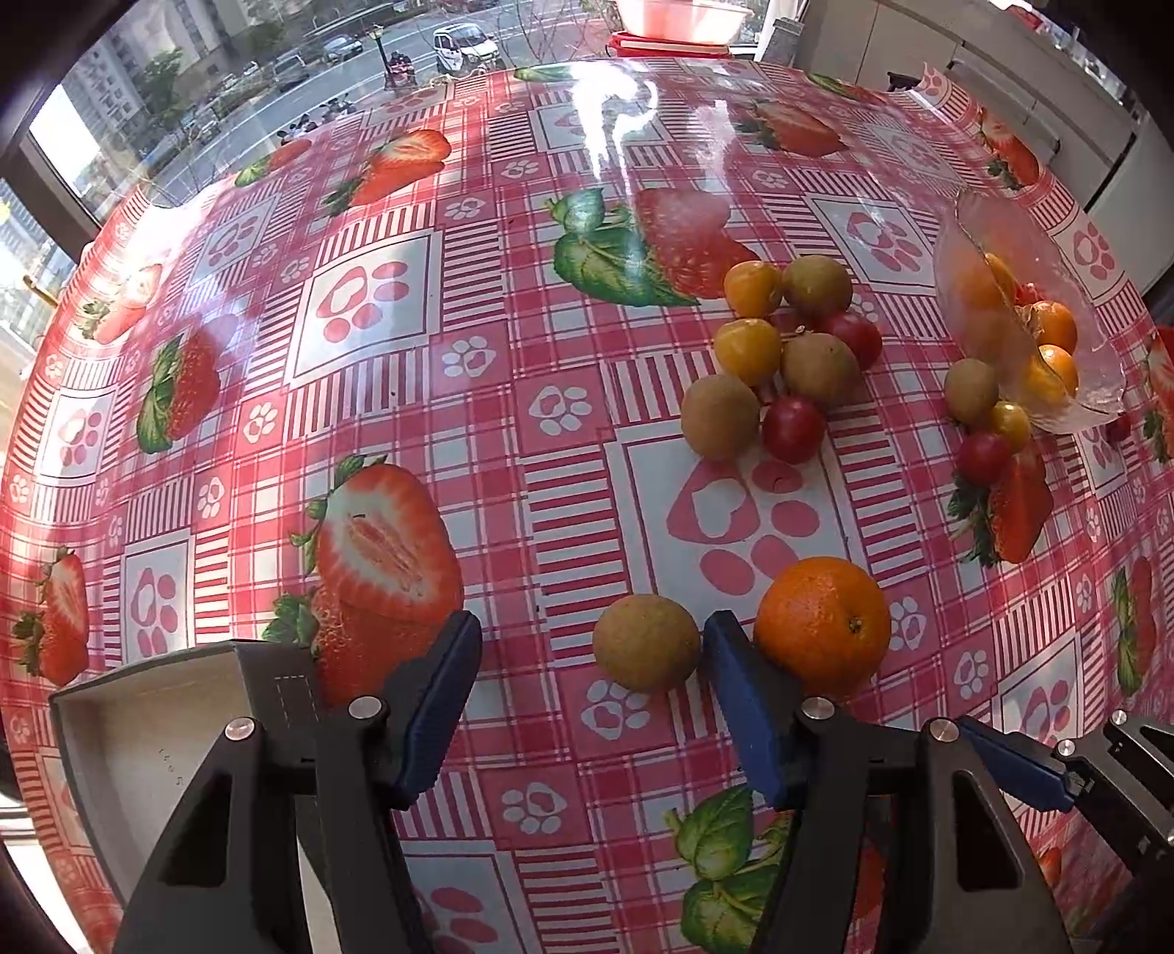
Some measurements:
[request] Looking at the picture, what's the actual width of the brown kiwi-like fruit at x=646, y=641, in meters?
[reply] My estimate is 0.03 m.
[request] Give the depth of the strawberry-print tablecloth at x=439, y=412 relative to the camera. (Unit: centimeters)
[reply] 15 cm, roughly.
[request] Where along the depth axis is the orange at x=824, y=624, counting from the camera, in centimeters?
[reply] The orange at x=824, y=624 sits about 9 cm away.
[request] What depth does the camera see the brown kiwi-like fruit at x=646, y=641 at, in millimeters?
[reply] About 104 mm from the camera.
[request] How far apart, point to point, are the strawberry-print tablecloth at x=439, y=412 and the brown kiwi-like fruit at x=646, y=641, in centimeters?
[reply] They're about 10 cm apart.
